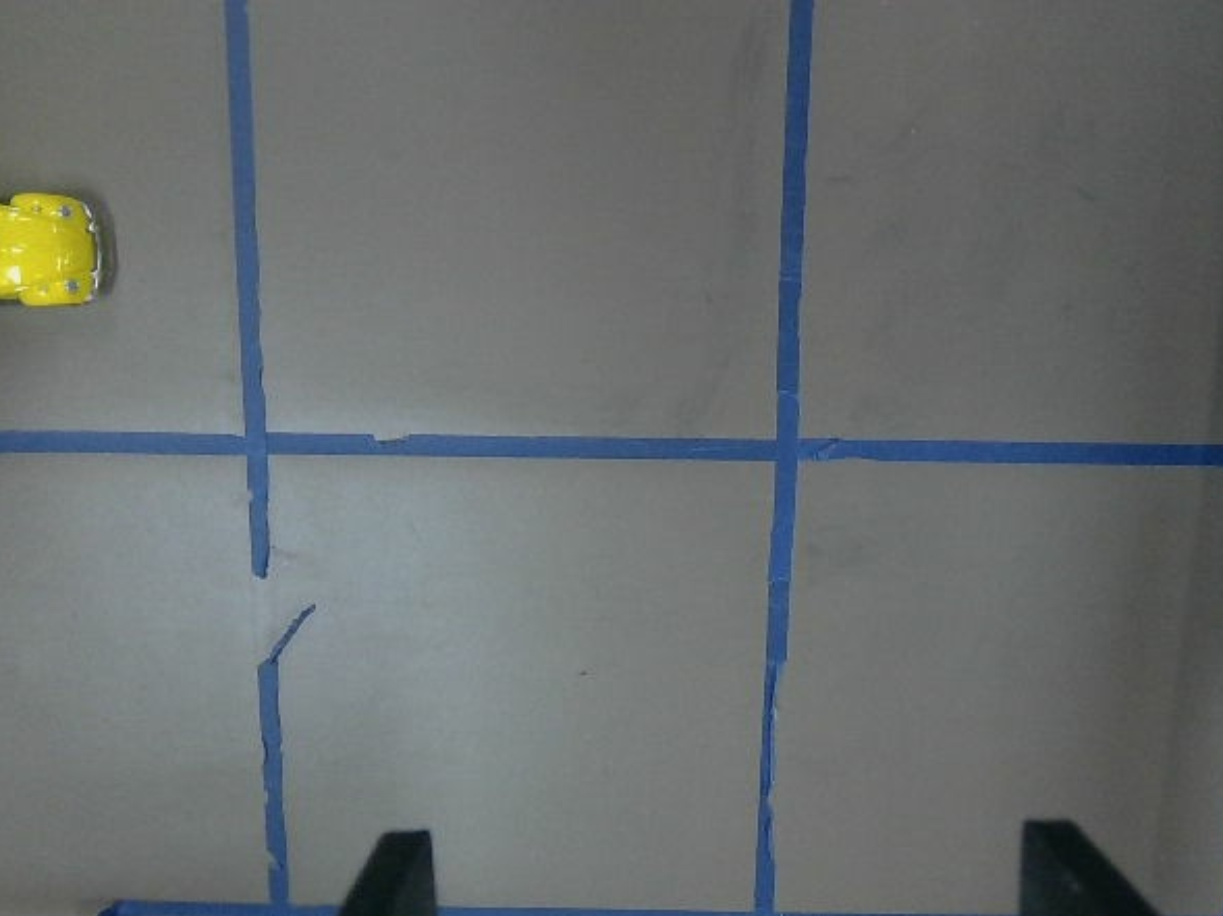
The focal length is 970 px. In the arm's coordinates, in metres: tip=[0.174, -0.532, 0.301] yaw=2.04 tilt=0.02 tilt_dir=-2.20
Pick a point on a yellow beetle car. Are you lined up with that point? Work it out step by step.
Yellow beetle car: pixel (38, 237)
Where the gripper would land: (683, 561)
Gap right in the picture ~ -0.274 m
Gap up in the picture ~ 0.151 m
Picture right, in the arm's axes = (cos(yaw), sin(yaw)) = (cos(2.04), sin(2.04)) = (-0.452, 0.892)
Picture up, in the arm's axes = (-sin(yaw), cos(yaw)) = (-0.892, -0.452)
Move = gap right * picture right + gap up * picture up = -0.274 * (-0.452, 0.892) + 0.151 * (-0.892, -0.452) = (-0.011, -0.313) m
Goal = tip + move = (0.174, -0.532) + (-0.011, -0.313) = (0.163, -0.845) m
Distance to move = sqrt((-0.011)**2 + (-0.313)**2) = 0.313 m
Lined up (within 0.02 m)? 0.313 >= 0.02, so no
